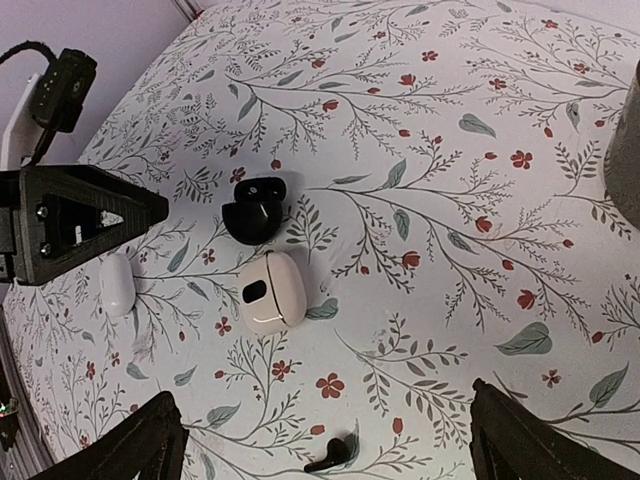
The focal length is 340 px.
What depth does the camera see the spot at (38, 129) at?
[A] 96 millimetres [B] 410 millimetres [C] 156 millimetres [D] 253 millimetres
[C]
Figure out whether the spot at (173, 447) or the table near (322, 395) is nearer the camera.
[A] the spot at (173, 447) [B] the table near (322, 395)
[A]
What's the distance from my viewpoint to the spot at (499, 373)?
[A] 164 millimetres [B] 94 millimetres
[A]
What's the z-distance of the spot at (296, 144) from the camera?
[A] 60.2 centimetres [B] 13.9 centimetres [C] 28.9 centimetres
[C]
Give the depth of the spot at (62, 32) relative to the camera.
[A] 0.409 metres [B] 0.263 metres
[A]
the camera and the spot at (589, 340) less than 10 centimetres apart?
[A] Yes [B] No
[B]
